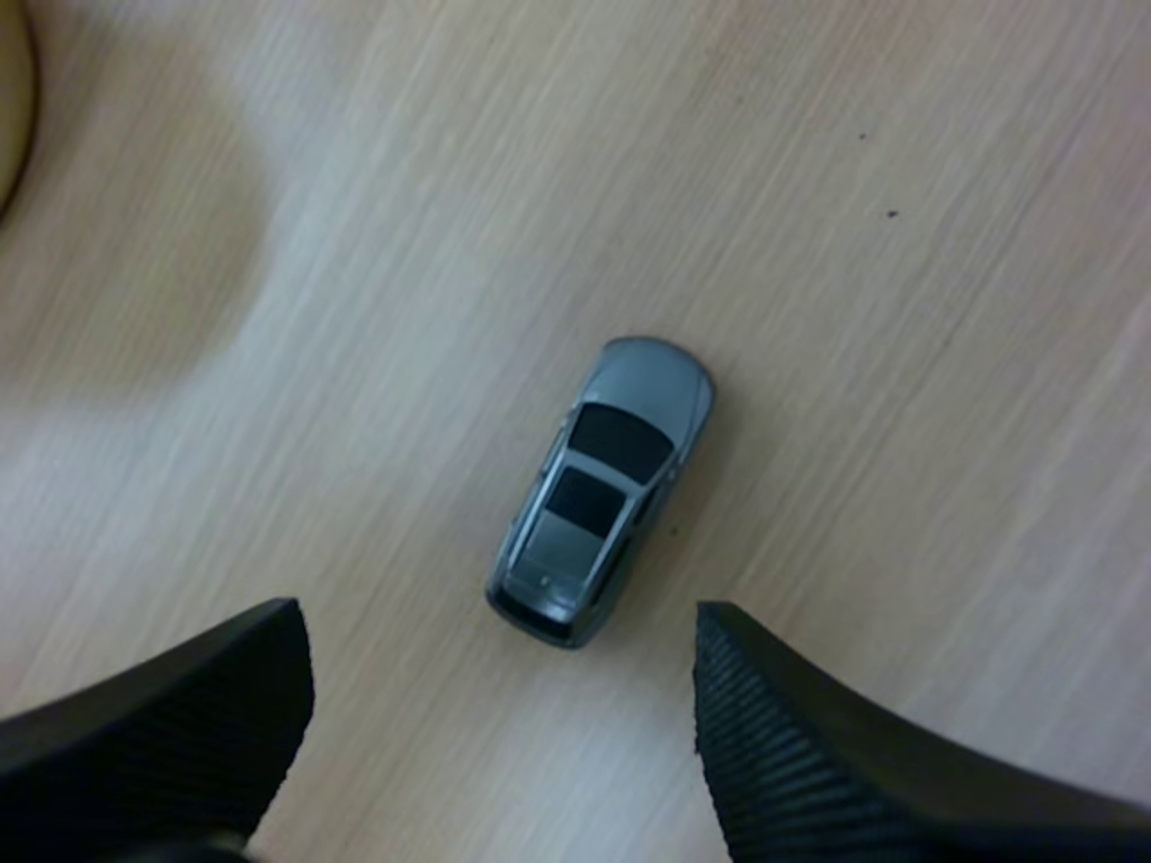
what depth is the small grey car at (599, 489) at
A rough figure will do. 5 inches.
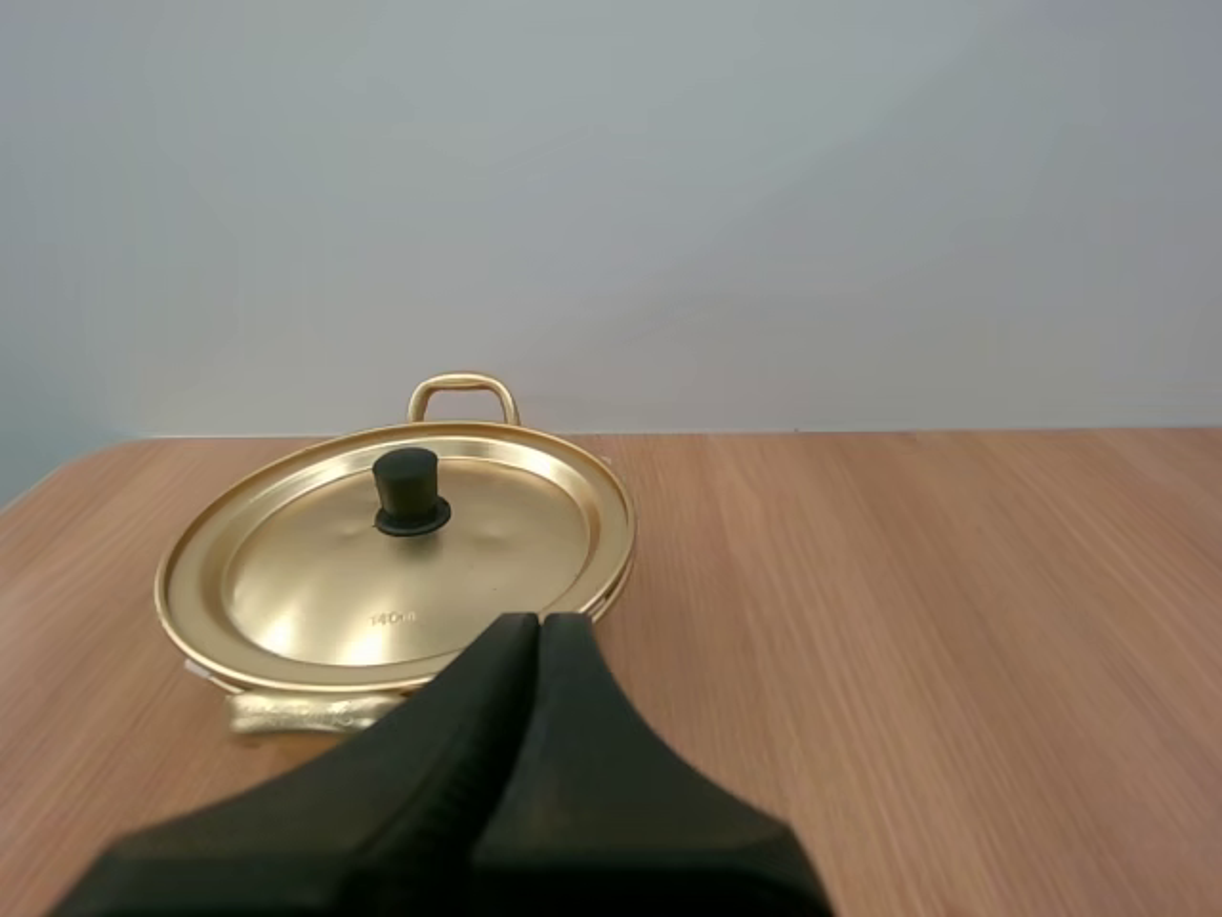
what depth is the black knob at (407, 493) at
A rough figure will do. 10 inches.
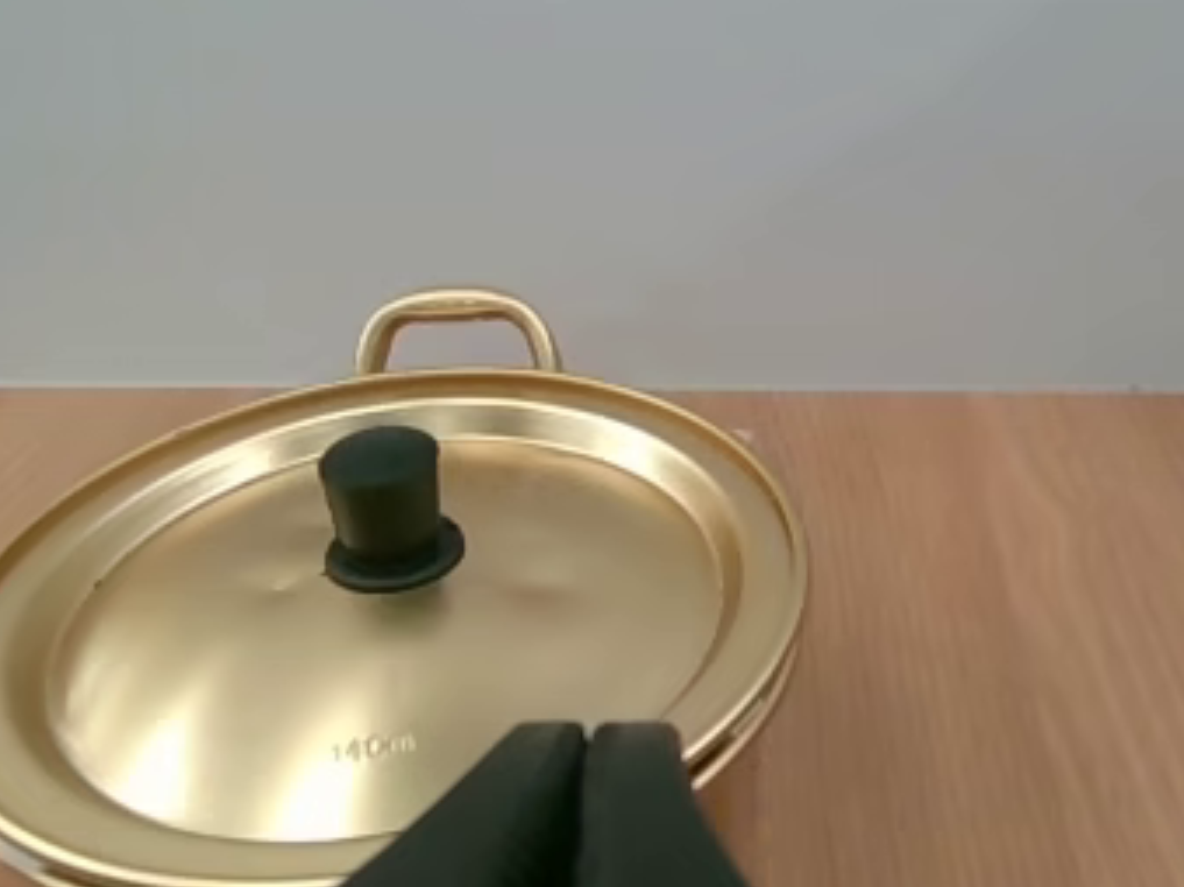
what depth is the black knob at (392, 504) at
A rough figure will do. 10 inches.
